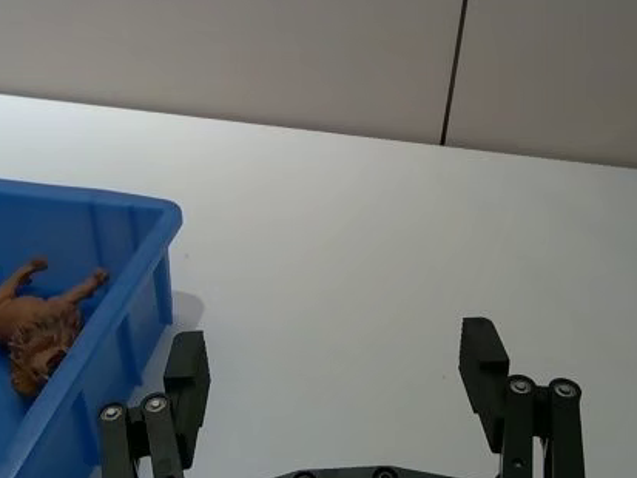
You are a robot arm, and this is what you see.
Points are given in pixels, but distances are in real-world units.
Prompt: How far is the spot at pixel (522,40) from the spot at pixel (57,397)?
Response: 17.5 in

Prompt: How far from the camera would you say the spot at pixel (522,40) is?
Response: 19.7 in

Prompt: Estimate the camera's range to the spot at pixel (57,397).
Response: 9.0 in

